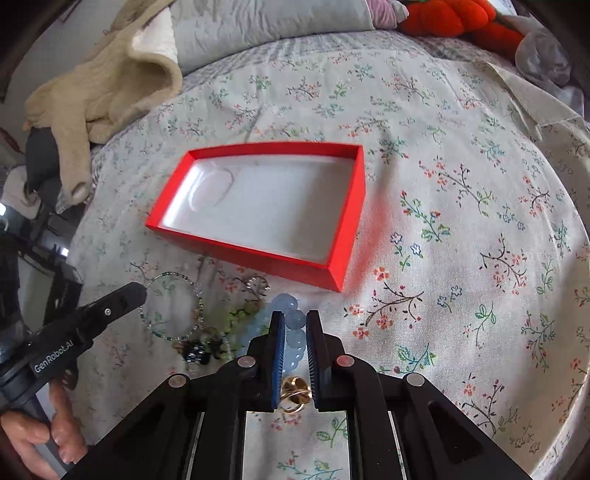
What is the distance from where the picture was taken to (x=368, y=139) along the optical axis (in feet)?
0.692

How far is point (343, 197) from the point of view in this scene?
146 millimetres

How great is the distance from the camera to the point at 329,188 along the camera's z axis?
152 mm

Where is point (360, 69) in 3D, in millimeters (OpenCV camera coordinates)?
(102, -301, 255)

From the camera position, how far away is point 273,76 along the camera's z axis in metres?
0.294

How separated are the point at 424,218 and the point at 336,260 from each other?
9.9cm

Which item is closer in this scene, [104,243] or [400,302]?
[400,302]

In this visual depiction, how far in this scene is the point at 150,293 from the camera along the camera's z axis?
222 mm

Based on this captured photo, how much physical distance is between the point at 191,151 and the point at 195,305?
0.512 feet

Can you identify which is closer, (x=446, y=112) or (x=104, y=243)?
(x=446, y=112)

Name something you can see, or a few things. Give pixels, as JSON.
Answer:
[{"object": "thin beaded hoop", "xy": [173, 310]}, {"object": "pale blue bead bracelet", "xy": [285, 304]}]

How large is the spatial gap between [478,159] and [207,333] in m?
0.324

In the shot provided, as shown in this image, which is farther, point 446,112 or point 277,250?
point 446,112

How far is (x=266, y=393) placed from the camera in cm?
6.4

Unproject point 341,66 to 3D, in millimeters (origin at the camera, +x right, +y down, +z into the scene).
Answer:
(73, -310, 262)

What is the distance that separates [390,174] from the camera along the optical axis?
18.6cm

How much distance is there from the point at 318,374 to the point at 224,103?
0.421 m

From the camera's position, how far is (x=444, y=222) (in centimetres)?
16.0
